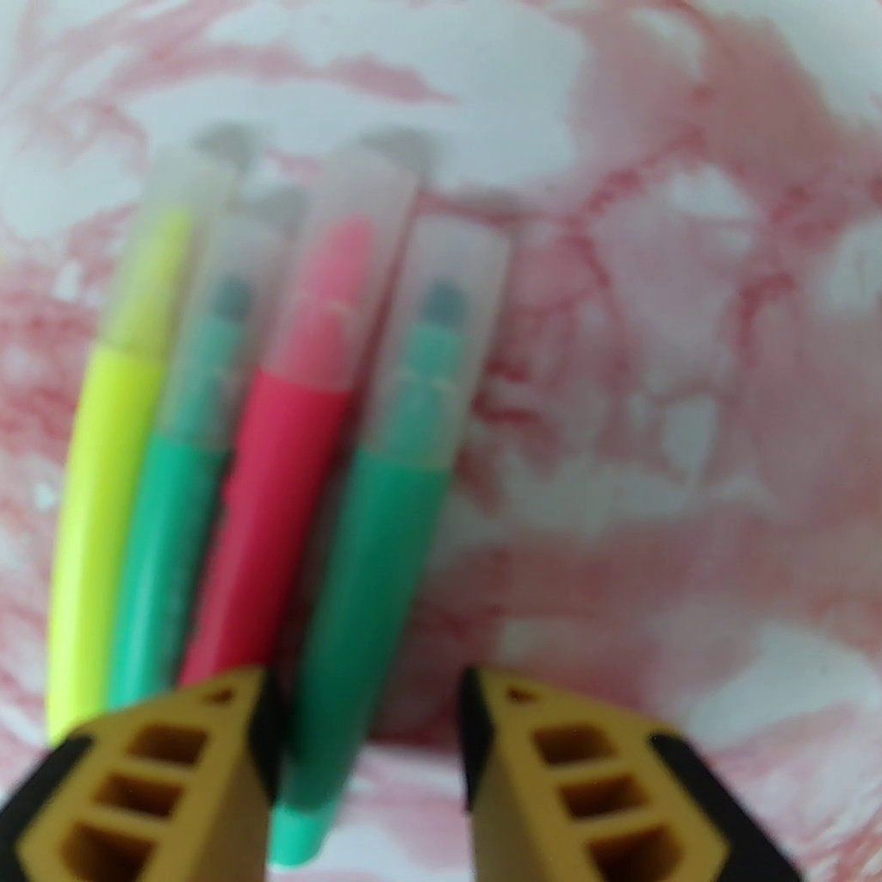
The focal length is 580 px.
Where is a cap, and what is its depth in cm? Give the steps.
Pixel: (442, 319)
Edges: (386, 328), (486, 355)
Size in the image = √((486 − 386)² + (355 − 328)²) = 104 px
Physical size ≈ 1.6 cm
Distance = focal length × physical size ÷ size in the image = 580 × 1.6 ÷ 104 = 8.9 cm
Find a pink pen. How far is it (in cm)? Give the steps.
Pixel: (304, 384)
Edges: (245, 407), (338, 437)
Size in the image = √((338 − 245)² + (437 − 407)²) = 98 px
Physical size ≈ 1.5 cm
Distance = focal length × physical size ÷ size in the image = 580 × 1.5 ÷ 98 = 8.9 cm
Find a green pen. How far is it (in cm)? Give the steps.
Pixel: (453, 270)
Edges: (335, 533), (427, 558)
Size in the image = √((427 − 335)² + (558 − 533)²) = 95 px
Physical size ≈ 1.5 cm
Distance = focal length × physical size ÷ size in the image = 580 × 1.5 ÷ 95 = 9.2 cm
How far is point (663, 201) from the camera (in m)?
0.083
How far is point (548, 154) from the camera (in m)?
0.086
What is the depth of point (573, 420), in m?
0.089
